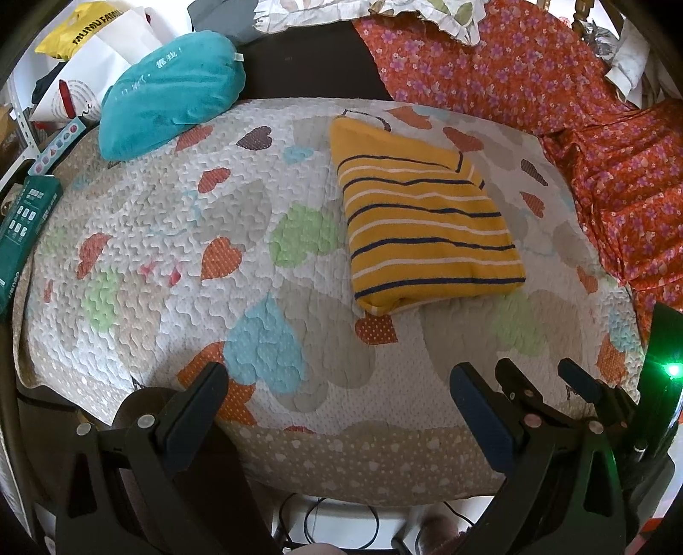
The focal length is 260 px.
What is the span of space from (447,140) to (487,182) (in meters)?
0.121

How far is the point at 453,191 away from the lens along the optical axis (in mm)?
270

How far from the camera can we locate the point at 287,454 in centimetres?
21.3

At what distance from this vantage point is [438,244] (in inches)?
9.49

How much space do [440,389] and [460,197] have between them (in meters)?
0.212

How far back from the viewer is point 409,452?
208mm

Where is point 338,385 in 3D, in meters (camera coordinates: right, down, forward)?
(-0.001, 0.091, 0.232)

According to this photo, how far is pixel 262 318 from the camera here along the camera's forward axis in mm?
258

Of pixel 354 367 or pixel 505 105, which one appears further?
pixel 505 105

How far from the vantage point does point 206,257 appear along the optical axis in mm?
293

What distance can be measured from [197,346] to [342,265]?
0.594ft

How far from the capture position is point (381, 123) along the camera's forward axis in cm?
43.4

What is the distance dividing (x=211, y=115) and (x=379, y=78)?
0.389m

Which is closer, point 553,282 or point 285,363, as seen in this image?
point 285,363

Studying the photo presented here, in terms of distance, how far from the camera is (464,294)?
240 mm

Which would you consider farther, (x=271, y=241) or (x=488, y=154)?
(x=488, y=154)

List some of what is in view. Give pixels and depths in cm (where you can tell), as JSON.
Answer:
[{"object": "green box", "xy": [26, 222]}, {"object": "heart-patterned quilt", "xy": [171, 239], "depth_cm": 31.0}, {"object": "teal pillow", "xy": [171, 98], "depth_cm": 34.6}, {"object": "orange floral cloth", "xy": [598, 128]}]

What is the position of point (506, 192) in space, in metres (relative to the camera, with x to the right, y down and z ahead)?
(0.293, -0.166, 0.371)
